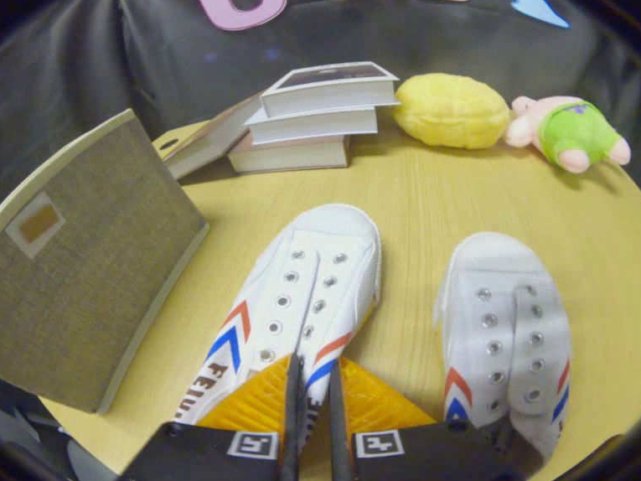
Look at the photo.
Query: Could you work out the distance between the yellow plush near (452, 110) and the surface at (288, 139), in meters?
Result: 0.211 m
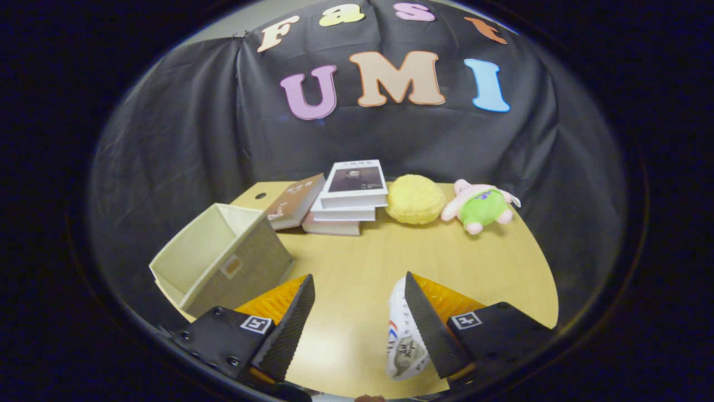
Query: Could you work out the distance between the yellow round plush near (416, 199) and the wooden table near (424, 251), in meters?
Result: 0.146 m
